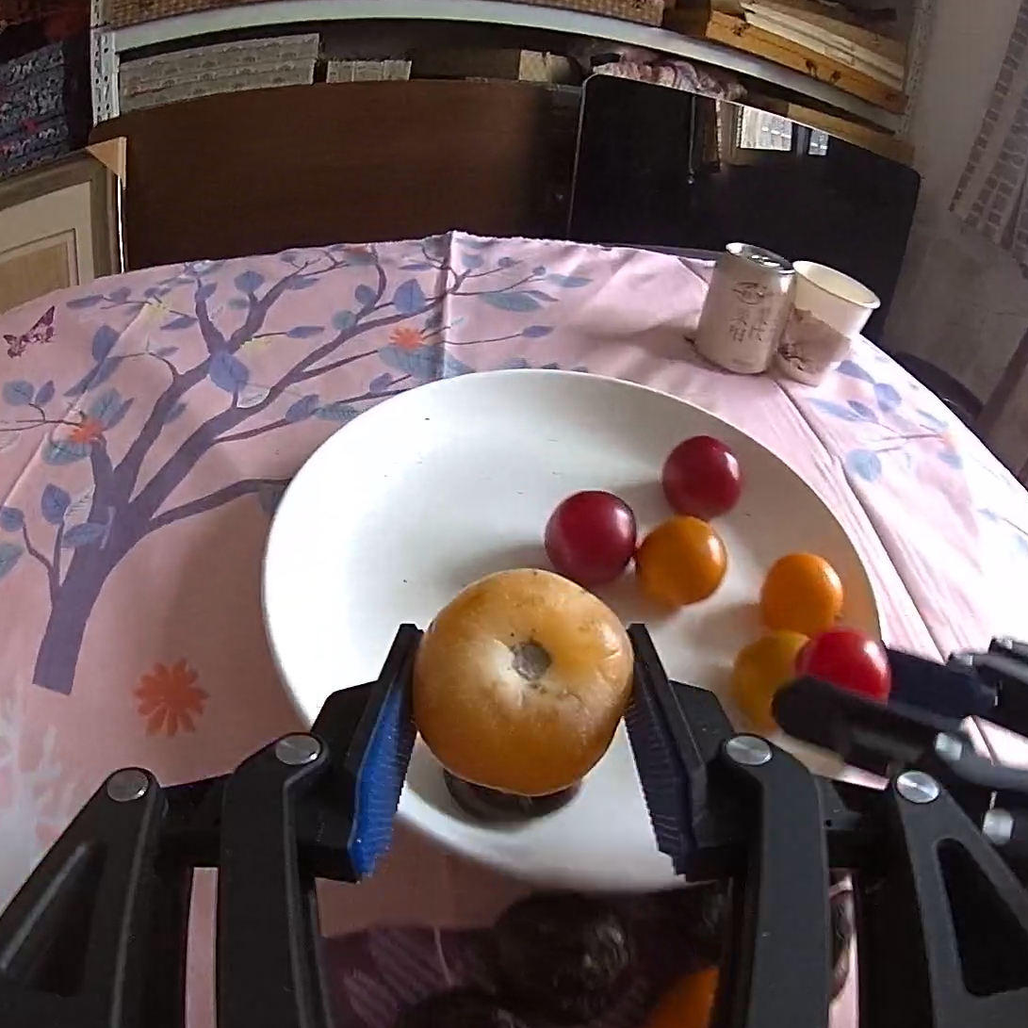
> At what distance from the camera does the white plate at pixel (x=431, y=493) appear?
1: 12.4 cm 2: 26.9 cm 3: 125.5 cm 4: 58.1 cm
2
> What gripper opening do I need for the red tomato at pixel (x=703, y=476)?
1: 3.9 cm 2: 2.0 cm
1
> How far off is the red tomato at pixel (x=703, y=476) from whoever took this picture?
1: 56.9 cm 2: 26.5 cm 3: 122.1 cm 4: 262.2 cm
2
